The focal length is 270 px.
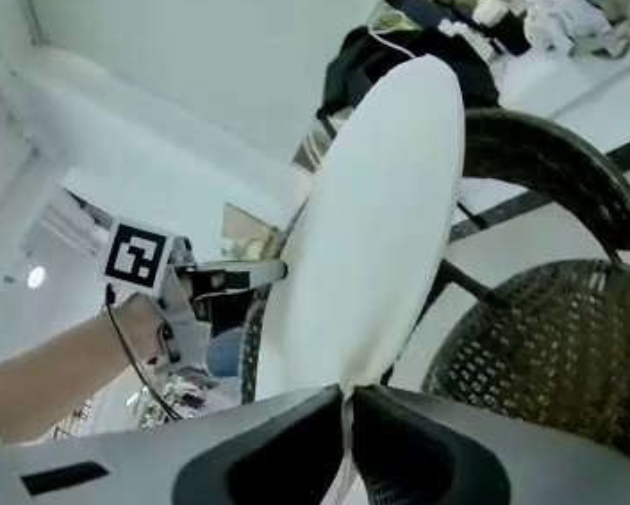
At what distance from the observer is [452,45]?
47.2 centimetres

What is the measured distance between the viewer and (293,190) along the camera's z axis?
1303 millimetres

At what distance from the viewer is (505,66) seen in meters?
0.507

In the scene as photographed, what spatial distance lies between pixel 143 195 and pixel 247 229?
0.965 metres

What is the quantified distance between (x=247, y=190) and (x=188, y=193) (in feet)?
1.750

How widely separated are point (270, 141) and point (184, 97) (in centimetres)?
46.5

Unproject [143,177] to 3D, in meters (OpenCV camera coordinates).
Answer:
(-1.131, -0.488, 1.617)

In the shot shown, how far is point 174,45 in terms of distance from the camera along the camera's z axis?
86.5 cm

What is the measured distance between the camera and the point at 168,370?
0.266 meters

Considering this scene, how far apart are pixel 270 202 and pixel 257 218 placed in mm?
251

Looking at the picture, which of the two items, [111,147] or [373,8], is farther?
[111,147]

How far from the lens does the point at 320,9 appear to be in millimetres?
610

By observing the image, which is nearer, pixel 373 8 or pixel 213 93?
pixel 373 8

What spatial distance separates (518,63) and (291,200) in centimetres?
104.1

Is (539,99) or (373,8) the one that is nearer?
(539,99)

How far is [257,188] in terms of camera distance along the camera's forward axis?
125.0 centimetres

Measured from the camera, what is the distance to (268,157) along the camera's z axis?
129.0cm

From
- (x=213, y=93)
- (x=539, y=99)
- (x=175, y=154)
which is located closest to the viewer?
(x=539, y=99)

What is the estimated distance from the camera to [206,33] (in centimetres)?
78.2

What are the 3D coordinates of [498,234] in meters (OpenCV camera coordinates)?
(0.561, -0.058, 0.709)

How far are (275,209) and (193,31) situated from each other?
0.853 metres

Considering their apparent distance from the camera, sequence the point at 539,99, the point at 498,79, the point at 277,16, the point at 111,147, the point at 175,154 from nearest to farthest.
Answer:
1. the point at 539,99
2. the point at 498,79
3. the point at 277,16
4. the point at 175,154
5. the point at 111,147

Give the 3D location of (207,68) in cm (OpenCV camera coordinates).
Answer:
(-44.0, -72.4, 93.1)
